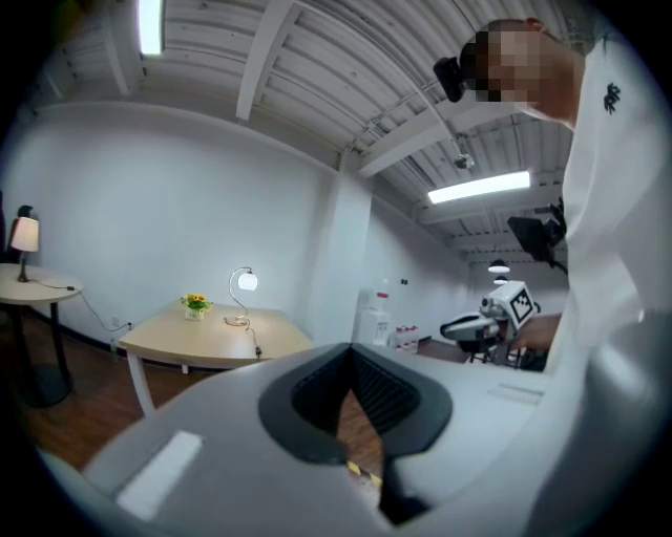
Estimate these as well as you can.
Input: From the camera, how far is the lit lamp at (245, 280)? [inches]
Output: The estimated depth of the lit lamp at (245, 280) from the camera is 37.6 in.
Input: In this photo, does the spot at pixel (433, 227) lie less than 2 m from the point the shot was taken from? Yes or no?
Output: No
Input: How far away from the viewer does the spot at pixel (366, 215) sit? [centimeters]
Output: Seen from the camera, the spot at pixel (366, 215) lies at a depth of 193.4 cm.
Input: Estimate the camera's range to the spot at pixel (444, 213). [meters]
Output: The z-distance from the camera to the spot at pixel (444, 213) is 2.527 m.
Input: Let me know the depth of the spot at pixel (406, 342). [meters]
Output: The depth of the spot at pixel (406, 342) is 2.400 m.
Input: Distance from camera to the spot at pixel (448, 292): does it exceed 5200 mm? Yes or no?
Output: No
